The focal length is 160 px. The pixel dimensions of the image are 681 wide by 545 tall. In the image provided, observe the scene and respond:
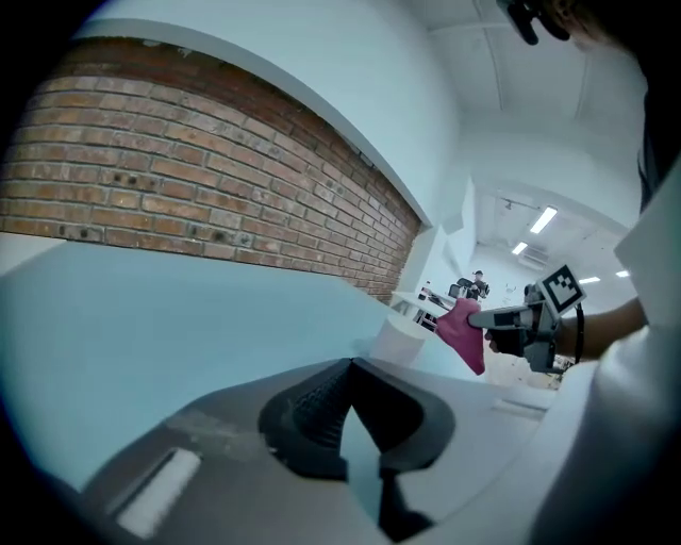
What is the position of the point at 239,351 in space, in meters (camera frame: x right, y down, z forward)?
(-0.151, 0.108, 0.195)

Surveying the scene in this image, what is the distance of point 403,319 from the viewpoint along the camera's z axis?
0.291m

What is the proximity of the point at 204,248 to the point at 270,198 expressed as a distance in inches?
11.63

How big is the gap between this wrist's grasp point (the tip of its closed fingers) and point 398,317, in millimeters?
207

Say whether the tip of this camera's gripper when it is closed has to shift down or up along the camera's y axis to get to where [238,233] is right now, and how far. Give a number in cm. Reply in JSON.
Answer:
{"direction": "up", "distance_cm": 20.8}

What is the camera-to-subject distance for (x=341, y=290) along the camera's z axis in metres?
0.685

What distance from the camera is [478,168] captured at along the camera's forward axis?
3.498 ft

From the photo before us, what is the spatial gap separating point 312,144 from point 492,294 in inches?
186.12

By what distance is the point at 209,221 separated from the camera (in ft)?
1.387

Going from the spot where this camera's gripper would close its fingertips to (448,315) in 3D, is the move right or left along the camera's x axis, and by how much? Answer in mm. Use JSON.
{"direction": "right", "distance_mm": 186}

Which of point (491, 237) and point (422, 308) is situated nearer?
point (422, 308)

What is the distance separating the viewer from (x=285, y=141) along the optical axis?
1.560ft

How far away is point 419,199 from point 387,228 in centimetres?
31.2

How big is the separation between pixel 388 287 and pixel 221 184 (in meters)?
1.356

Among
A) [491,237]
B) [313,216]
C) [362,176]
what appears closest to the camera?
[313,216]

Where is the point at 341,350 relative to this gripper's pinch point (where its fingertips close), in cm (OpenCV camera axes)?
(-1.5, 8.7, 17.8)

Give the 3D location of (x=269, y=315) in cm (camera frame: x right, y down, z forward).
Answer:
(-15.8, 8.2, 31.5)

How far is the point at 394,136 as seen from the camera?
645 millimetres

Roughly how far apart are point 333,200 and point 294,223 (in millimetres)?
228

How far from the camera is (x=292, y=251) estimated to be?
0.683 meters

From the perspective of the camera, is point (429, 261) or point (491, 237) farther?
point (491, 237)

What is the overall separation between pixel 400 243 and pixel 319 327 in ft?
3.767

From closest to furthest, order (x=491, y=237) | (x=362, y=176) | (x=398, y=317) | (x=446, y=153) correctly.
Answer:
1. (x=398, y=317)
2. (x=362, y=176)
3. (x=446, y=153)
4. (x=491, y=237)

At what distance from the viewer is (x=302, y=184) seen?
596mm

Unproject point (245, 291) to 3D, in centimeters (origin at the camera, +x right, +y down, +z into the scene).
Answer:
(-25.3, 3.7, 36.9)

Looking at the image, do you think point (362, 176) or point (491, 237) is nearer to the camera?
point (362, 176)

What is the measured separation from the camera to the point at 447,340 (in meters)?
0.255
